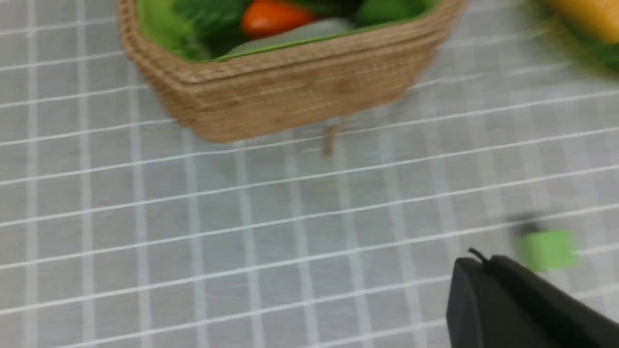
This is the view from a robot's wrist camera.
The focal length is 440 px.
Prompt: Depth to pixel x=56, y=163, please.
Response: ~41.8 centimeters

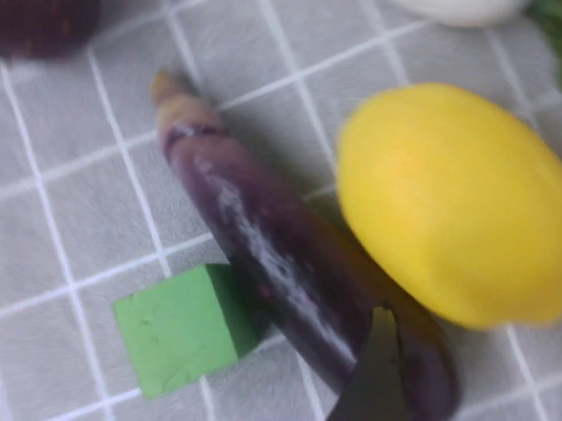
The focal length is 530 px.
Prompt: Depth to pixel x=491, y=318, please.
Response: ~15.8 centimeters

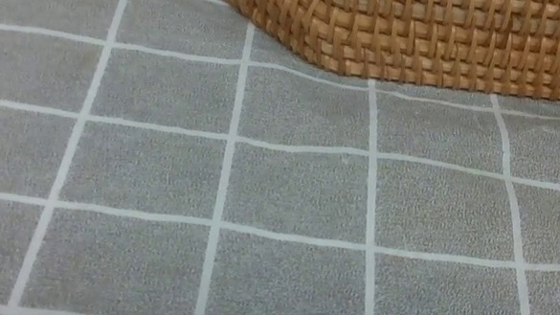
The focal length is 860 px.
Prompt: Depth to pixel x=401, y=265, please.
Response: ~26.5 centimeters

